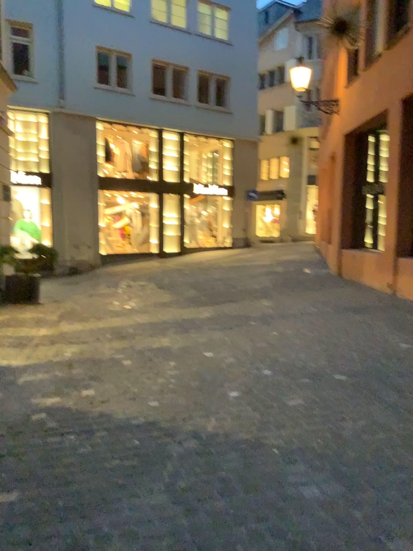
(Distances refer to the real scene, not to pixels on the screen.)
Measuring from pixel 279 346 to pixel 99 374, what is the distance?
5.94ft

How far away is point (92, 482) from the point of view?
228cm

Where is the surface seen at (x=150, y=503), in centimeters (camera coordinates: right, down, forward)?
(-25, 107, 208)

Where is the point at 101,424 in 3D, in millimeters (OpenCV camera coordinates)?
(-670, 990, 2930)

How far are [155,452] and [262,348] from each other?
2229 mm

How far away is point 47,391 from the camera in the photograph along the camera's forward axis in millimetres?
3572

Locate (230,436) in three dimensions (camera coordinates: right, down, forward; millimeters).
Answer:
(144, 985, 2691)

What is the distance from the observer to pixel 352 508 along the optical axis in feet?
6.53

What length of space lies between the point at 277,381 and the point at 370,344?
1.39 metres

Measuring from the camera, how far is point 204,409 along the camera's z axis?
3.11 m

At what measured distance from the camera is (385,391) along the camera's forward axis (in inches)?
129

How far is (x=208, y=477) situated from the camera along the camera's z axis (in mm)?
2256

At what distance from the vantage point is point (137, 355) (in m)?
4.53

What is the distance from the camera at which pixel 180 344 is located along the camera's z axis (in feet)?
16.1

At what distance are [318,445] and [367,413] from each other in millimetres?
570

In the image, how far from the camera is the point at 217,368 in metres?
4.02

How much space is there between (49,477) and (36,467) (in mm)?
149
